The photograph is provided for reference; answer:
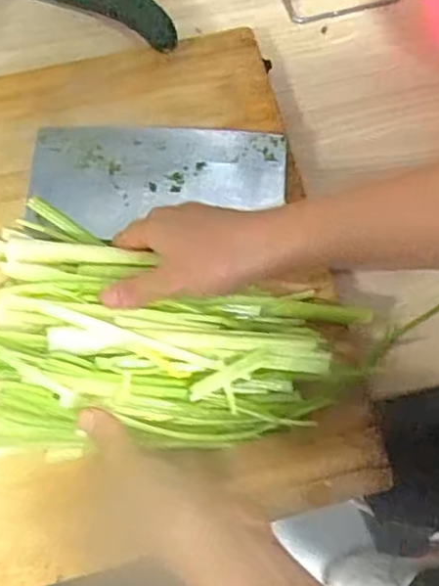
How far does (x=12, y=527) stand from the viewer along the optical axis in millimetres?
422

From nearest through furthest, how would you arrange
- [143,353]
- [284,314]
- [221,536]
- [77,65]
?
[221,536], [143,353], [284,314], [77,65]

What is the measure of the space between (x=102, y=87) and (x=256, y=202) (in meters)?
0.154

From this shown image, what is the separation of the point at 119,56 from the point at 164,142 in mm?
84

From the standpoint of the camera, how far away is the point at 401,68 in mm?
523

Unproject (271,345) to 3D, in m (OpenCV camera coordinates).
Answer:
(0.033, 0.033, 0.408)

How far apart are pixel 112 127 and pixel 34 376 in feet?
0.654

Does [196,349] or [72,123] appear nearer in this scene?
[196,349]

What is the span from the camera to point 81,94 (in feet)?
1.589

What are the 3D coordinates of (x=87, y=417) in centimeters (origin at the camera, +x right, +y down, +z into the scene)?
(-7.3, 6.8, 36.0)

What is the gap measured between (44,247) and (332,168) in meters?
0.232

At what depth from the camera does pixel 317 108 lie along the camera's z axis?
1.686ft

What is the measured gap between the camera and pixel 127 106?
19.02 inches

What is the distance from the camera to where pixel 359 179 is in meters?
0.500

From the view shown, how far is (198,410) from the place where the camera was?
1.321 ft

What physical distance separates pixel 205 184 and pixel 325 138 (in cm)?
11.4

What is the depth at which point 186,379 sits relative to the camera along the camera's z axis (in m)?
0.401

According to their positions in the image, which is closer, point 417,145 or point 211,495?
point 211,495

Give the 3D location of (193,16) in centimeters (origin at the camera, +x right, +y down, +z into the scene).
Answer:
(-2.2, -23.5, 52.1)

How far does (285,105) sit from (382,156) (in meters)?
0.089

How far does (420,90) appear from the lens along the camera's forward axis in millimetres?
520

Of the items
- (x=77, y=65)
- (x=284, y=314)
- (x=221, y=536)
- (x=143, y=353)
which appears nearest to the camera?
(x=221, y=536)

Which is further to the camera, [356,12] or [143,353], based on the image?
[356,12]
